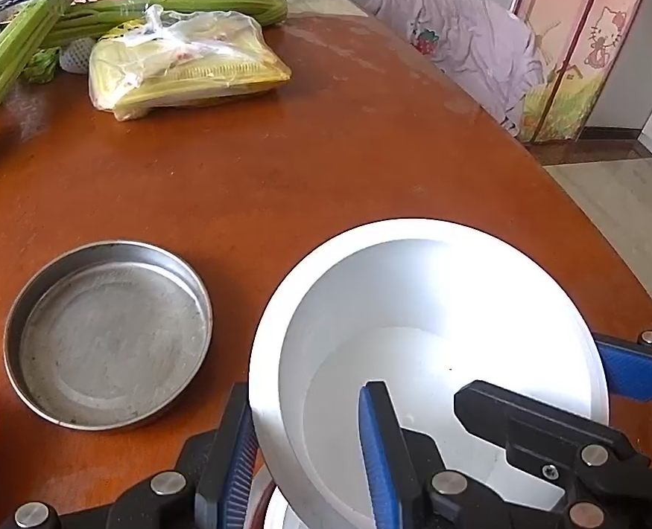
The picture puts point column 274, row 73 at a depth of 46.5 cm.
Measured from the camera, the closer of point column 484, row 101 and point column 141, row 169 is point column 141, row 169.
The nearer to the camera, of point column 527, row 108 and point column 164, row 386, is point column 164, row 386.
